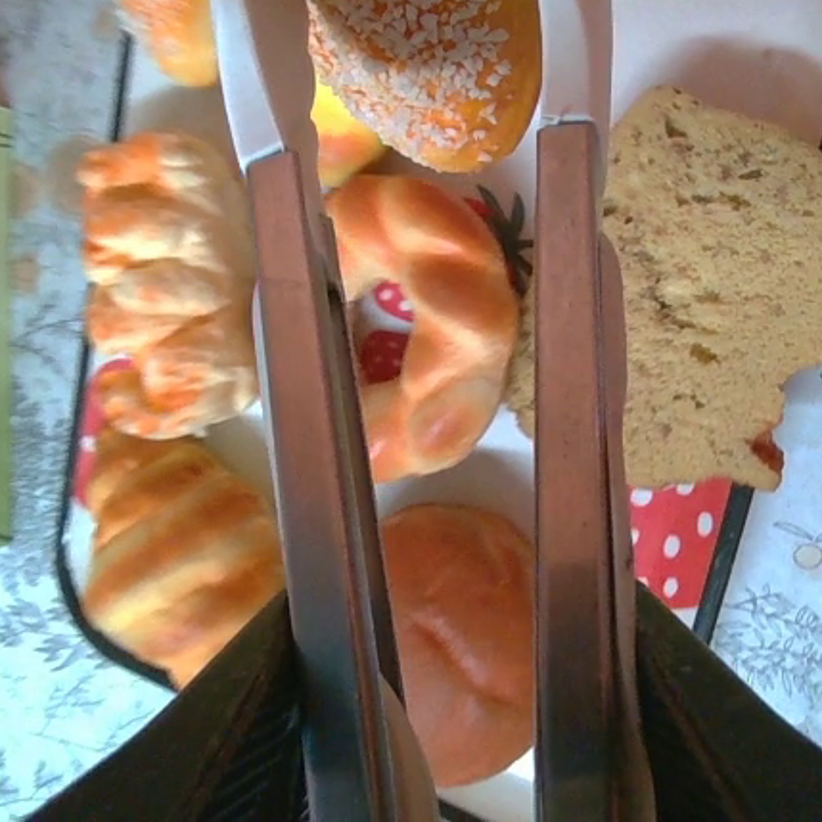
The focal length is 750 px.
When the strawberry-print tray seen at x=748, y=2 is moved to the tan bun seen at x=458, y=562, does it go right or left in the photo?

left

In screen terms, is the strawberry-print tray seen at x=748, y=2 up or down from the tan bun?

up

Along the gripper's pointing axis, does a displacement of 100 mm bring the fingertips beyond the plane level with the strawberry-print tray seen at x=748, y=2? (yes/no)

no

